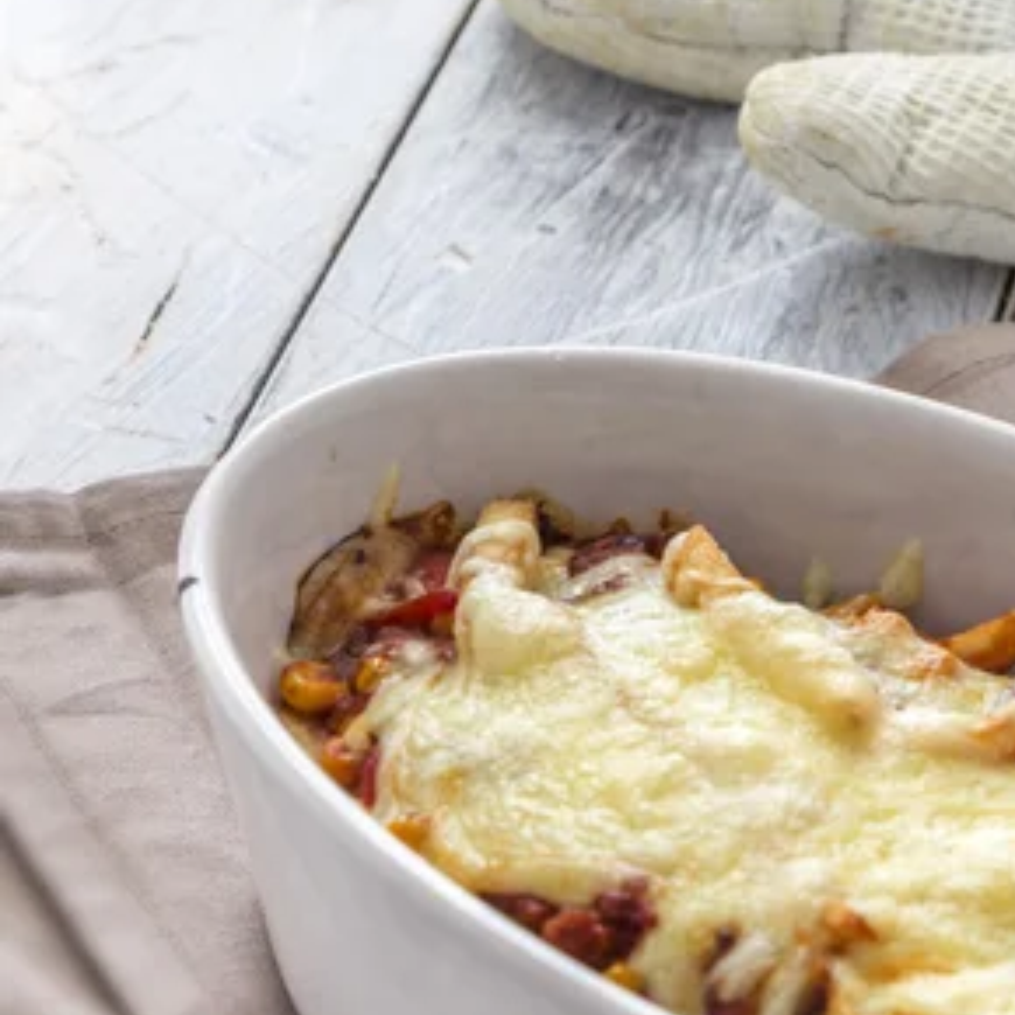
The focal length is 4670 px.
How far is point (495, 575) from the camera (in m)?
0.825
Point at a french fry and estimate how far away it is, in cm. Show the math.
Location: (771, 635)
Opposite edges: (666, 547), (873, 722)
Span in pixels = √((873 - 666)² + (722 - 547)²) = 271 px
True span ≈ 4.6 cm
Depth = focal length × true span / span in pixels = 4670 × 4.6 / 271 = 79.3 cm
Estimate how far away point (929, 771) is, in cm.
77.4
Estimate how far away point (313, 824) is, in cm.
74.9
